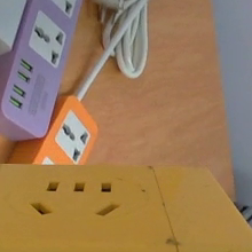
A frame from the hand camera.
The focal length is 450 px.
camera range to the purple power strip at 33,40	0.347 m
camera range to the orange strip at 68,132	0.370 m
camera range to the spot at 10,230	0.074 m
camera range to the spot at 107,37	0.464 m
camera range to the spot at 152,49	0.555 m
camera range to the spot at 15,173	0.105 m
